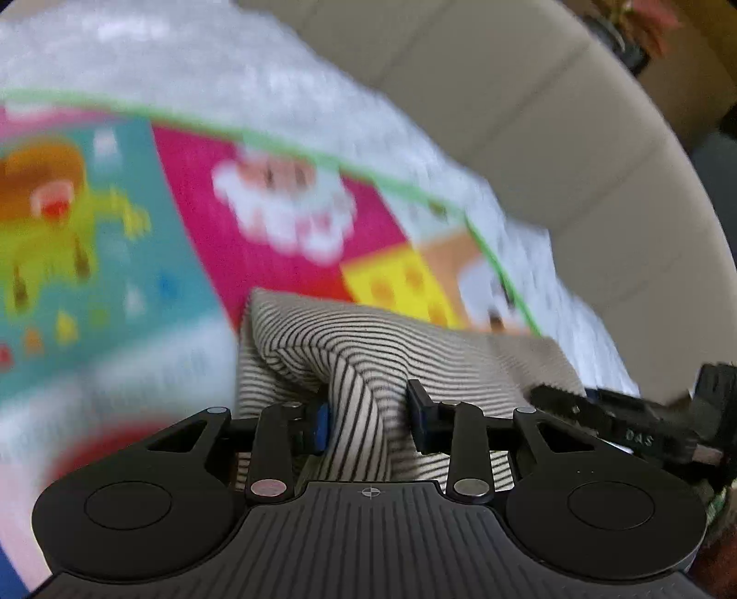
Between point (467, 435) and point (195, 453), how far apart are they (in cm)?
6.6

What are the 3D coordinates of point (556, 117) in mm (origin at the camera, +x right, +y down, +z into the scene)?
(279, -279, 406)

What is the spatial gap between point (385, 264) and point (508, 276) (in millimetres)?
212

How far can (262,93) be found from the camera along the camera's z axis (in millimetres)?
330

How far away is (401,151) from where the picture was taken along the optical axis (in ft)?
1.410

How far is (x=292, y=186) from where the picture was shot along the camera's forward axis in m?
0.274

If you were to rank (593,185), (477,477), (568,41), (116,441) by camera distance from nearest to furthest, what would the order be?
(477,477) → (116,441) → (568,41) → (593,185)

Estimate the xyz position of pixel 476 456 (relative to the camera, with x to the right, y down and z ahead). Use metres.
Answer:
(0.024, 0.035, 0.070)

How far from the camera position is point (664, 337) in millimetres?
496

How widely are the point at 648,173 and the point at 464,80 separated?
327 millimetres

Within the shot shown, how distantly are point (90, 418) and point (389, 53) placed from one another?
583mm

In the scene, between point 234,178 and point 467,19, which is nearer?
point 234,178

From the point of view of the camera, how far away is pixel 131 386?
0.142 meters

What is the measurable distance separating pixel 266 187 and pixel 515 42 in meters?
0.430

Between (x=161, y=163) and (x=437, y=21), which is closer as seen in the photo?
(x=161, y=163)

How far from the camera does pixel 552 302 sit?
450mm

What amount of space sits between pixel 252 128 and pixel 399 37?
325mm

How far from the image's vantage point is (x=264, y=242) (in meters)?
0.233

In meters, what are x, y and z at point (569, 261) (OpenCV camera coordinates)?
(0.343, -0.073, 0.520)

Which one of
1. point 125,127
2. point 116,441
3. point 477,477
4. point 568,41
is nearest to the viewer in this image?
point 477,477

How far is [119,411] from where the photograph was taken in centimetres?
13.2

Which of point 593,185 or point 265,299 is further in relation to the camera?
point 593,185

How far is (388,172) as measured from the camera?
14.93 inches
